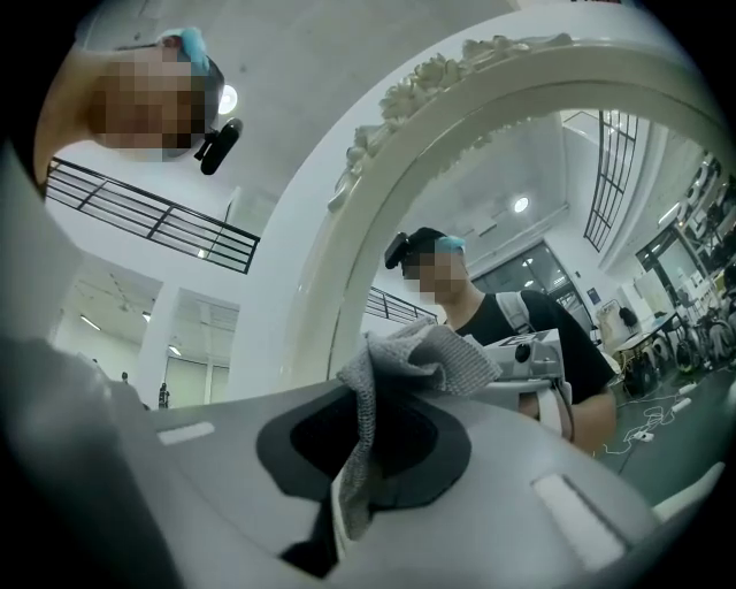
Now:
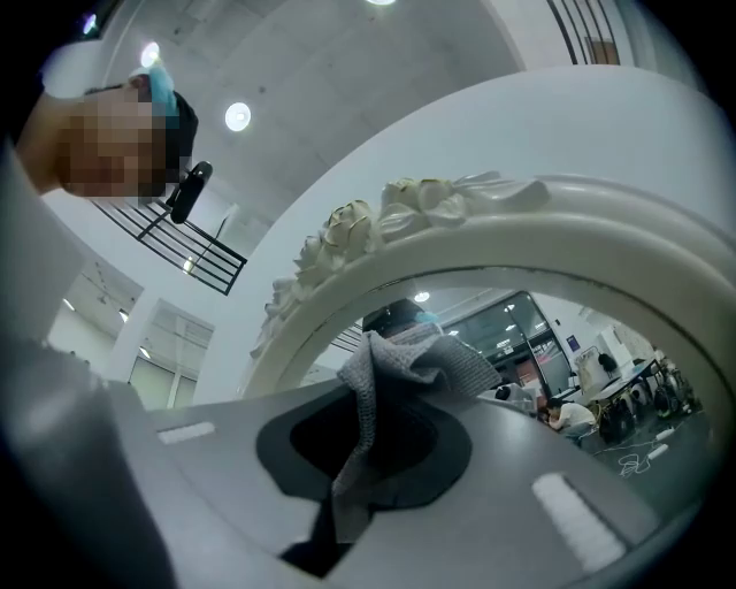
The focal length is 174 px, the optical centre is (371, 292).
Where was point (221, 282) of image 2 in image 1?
[238, 263]
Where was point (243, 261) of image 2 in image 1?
[256, 240]
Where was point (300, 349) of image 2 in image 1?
[396, 186]
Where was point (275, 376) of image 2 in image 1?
[366, 224]
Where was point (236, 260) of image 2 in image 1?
[249, 240]
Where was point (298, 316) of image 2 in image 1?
[396, 144]
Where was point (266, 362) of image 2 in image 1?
[355, 204]
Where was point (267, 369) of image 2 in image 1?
[357, 213]
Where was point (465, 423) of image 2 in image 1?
on the gripper
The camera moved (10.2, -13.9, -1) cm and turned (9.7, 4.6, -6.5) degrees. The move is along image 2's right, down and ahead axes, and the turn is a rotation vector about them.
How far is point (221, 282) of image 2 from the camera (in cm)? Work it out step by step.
In image 1: (238, 263)
Lens distortion: too large to triangulate
Estimated depth ≈ 212.9 cm
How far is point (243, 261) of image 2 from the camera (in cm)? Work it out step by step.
In image 1: (256, 240)
Lens distortion: too large to triangulate
Estimated depth ≈ 253.8 cm
